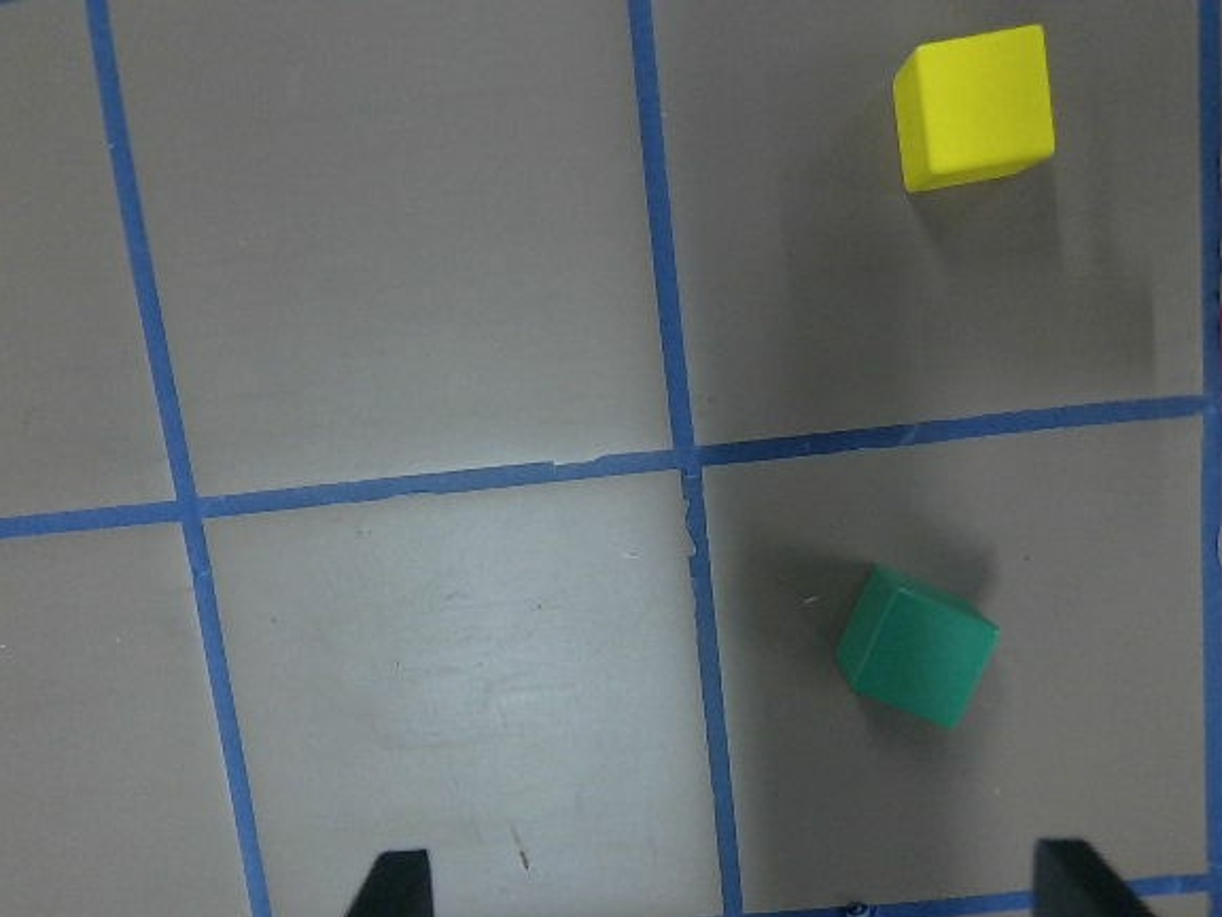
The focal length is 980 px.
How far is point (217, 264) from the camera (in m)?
0.45
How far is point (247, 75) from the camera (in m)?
0.43
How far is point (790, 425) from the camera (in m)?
0.46
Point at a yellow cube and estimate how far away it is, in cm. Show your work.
Pixel: (970, 96)
Endpoints: (898, 121), (1048, 95)
Size in the image = sqrt((1048 - 898)^2 + (121 - 95)^2) = 152 px
Physical size: about 5.9 cm
Depth = focal length * physical size / size in the image = 980 * 5.9 / 152 = 38.0 cm
